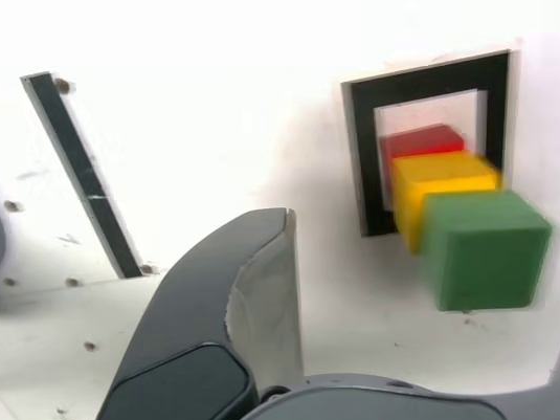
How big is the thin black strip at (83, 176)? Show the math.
True span ≈ 14.9 cm
Opposite edges: (34, 75), (133, 277)
Span in the image = √((133 - 34)² + (277 - 75)²) = 225 px
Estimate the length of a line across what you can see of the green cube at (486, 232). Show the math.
True span ≈ 5.2 cm
Opposite edges: (485, 191), (490, 308)
Span in the image = √((490 - 485)² + (308 - 191)²) = 117 px
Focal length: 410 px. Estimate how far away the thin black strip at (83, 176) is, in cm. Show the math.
Distance from the camera = focal length · true span / span in the image = 410 · 14.9 / 225 = 27.2 cm
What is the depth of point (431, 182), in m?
0.19
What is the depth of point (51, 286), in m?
0.32
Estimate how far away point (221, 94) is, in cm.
24.8
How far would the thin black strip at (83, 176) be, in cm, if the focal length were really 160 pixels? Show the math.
Distance from the camera = focal length · true span / span in the image = 160 · 14.9 / 225 = 10.6 cm
